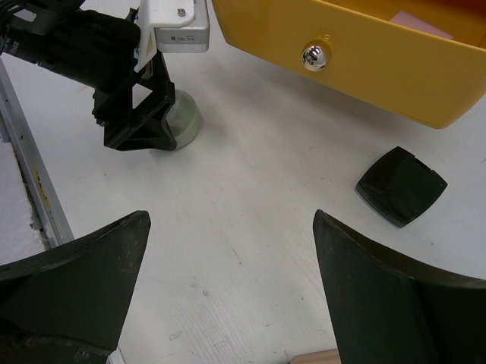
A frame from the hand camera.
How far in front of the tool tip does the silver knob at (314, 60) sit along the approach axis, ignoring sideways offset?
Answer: Roughly 5.4 inches.
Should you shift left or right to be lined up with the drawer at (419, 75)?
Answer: I'd say right.
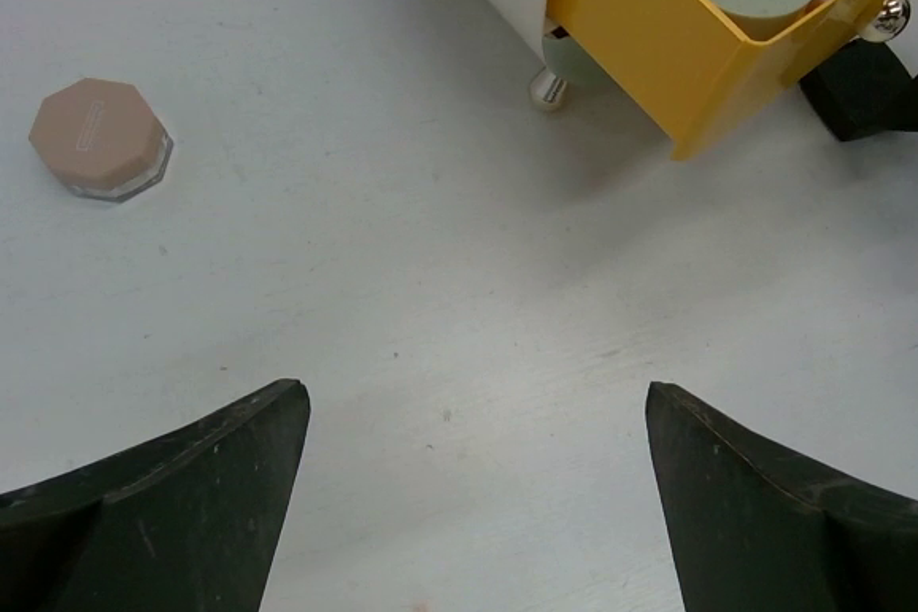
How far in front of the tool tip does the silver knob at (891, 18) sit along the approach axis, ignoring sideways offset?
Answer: Roughly 8.3 inches.
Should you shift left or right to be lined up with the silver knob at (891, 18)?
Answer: I'd say right.
